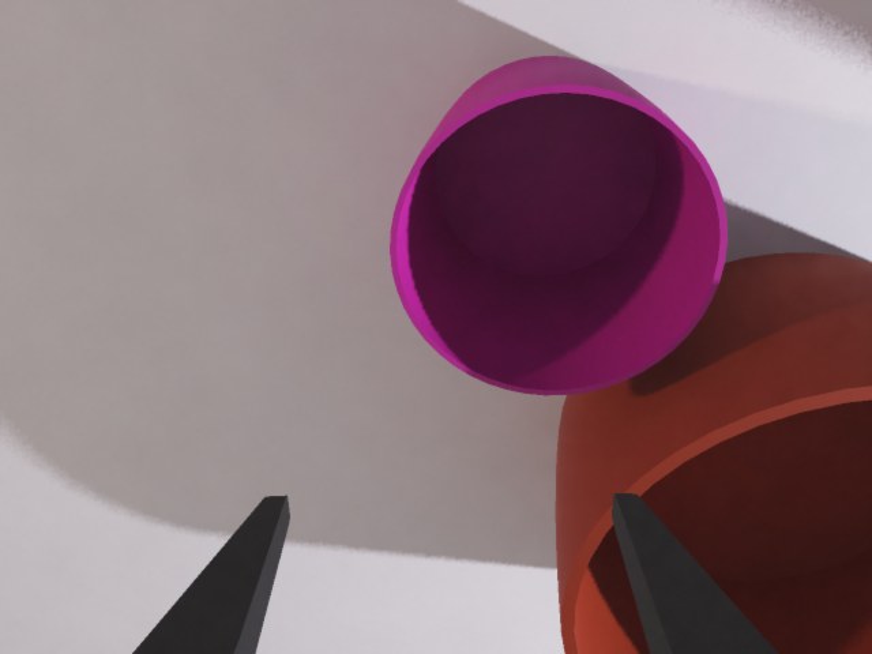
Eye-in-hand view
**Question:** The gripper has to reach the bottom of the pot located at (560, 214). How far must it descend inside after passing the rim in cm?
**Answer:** about 8.4 centimeters

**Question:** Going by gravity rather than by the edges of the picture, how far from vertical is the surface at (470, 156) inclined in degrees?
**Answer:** about 90 deg

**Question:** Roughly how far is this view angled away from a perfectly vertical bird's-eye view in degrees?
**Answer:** about 29 deg

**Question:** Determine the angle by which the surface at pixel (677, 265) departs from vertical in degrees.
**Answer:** about 3 deg

